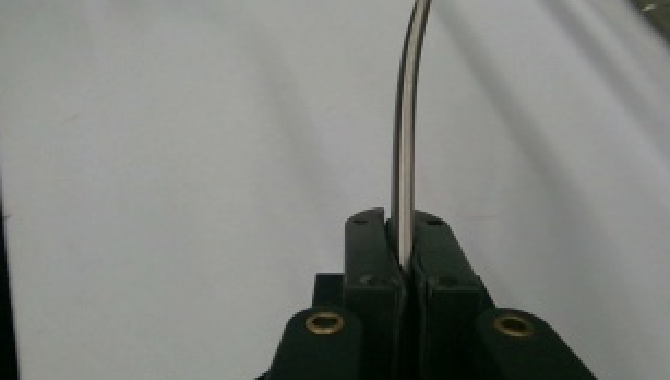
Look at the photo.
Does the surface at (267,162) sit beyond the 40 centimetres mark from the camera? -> no
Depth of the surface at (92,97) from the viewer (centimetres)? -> 20.5 centimetres
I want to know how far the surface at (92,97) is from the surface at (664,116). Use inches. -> 8.9 inches
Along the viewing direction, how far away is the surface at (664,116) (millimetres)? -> 172 millimetres
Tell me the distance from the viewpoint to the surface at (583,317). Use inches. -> 5.7 inches
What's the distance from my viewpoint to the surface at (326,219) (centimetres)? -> 16.8 centimetres
